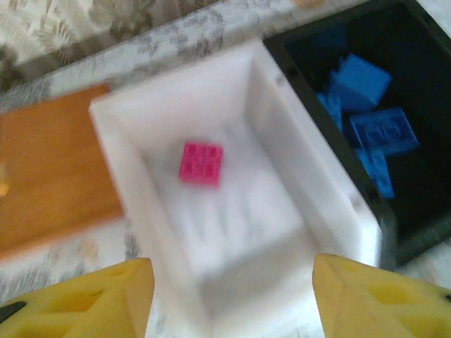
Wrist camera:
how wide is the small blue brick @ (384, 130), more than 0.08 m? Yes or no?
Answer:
no
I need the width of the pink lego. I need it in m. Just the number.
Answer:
0.032
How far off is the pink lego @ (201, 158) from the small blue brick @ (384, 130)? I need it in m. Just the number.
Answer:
0.152
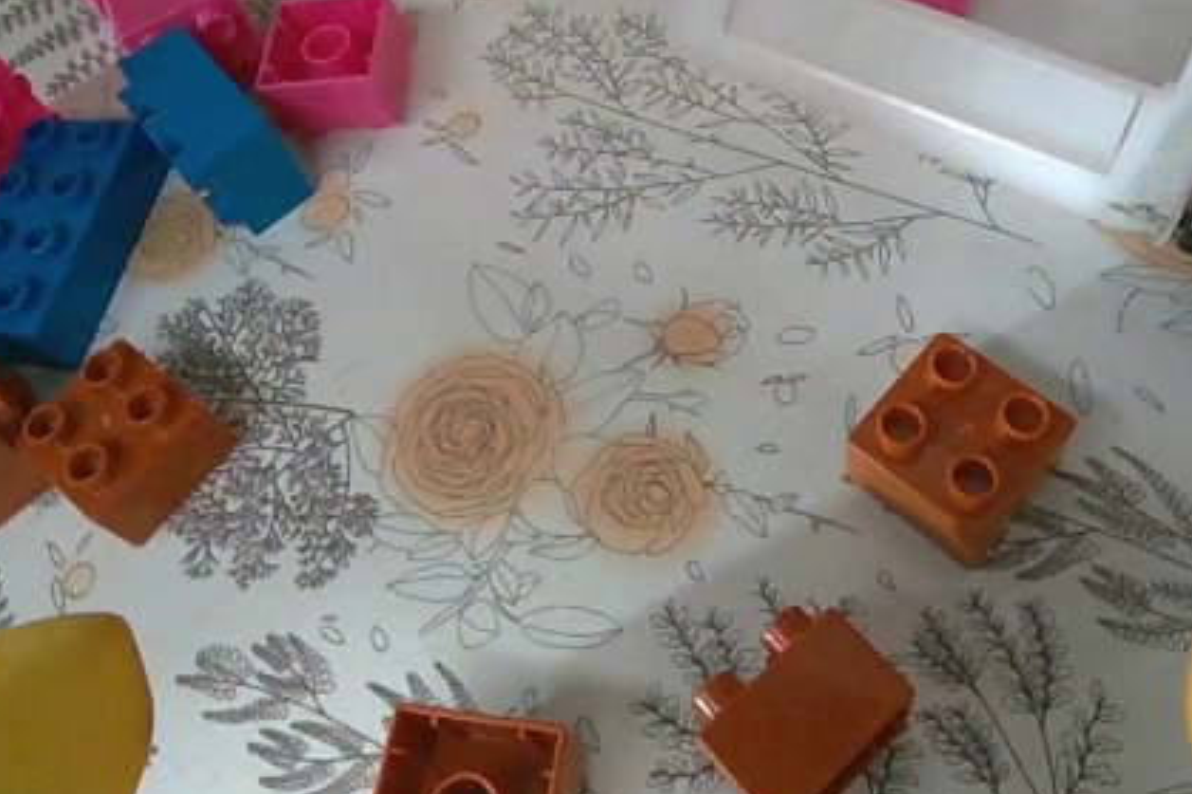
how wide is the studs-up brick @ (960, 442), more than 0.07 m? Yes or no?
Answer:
no
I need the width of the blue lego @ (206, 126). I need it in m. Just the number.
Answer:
0.023
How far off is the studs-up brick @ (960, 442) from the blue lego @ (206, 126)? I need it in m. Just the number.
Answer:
0.187
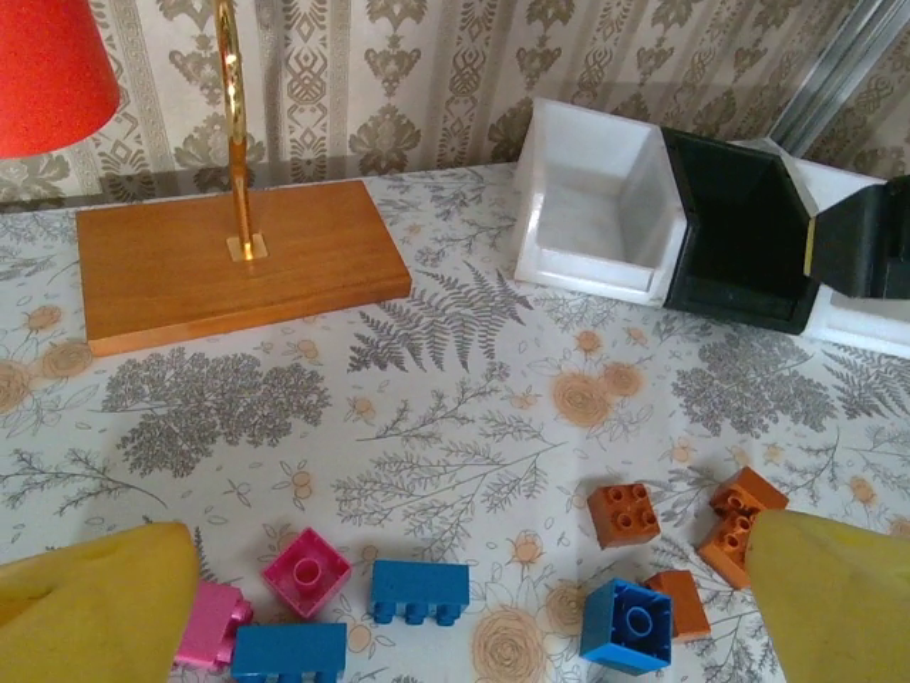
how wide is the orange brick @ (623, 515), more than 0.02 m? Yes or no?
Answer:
yes
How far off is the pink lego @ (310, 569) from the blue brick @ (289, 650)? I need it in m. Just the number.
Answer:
0.040
